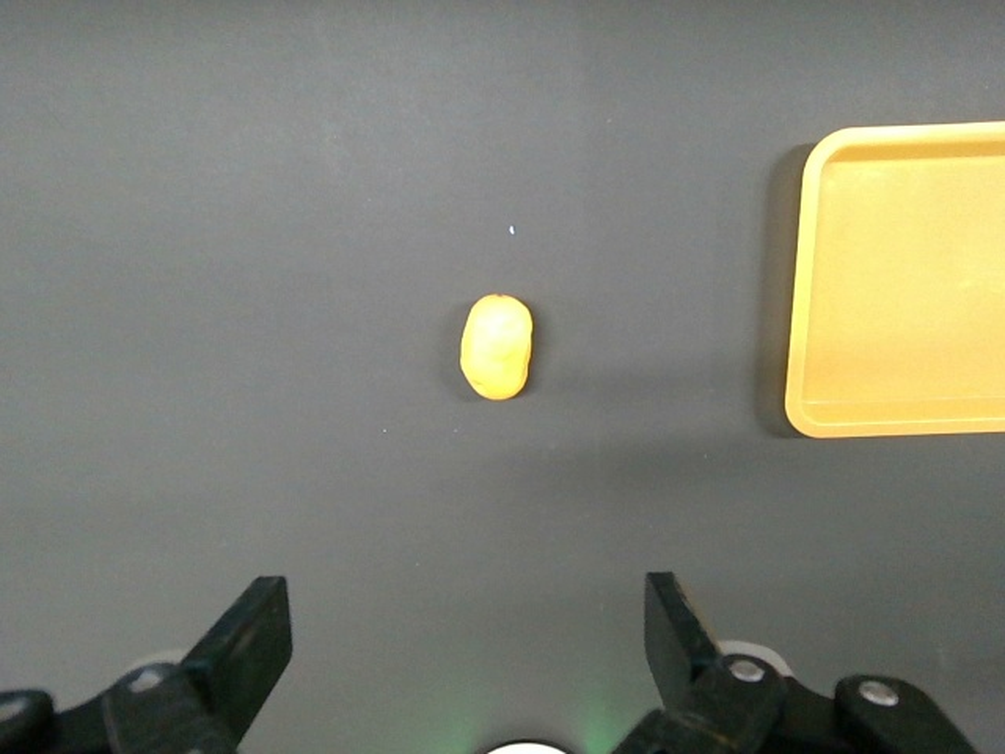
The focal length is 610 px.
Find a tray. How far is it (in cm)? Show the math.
Location: (899, 302)
Endpoints: (895, 128), (895, 434)
Size in pixels = 434 - 128 = 306 px
True size ≈ 26.5 cm
Depth = focal length * true size / size in pixels = 610 * 26.5 / 306 = 52.8 cm
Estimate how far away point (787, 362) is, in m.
0.561
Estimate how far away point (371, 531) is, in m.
0.610
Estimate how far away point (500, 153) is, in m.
0.518
